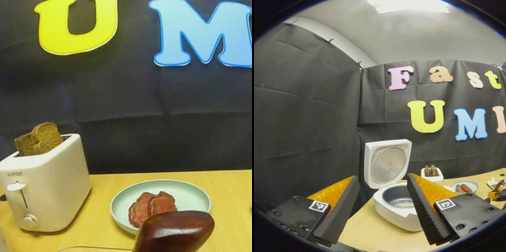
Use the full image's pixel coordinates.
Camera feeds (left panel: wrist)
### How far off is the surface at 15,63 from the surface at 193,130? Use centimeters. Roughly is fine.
65 cm or so.

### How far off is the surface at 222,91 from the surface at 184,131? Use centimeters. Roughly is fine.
18 cm or so.

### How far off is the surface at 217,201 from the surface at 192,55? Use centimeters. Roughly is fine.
49 cm or so.

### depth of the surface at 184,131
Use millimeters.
It's about 683 mm away.

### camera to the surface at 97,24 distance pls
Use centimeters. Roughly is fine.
I'd estimate 68 cm.

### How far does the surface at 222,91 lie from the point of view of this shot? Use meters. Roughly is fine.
The camera is 0.64 m from the surface at 222,91.

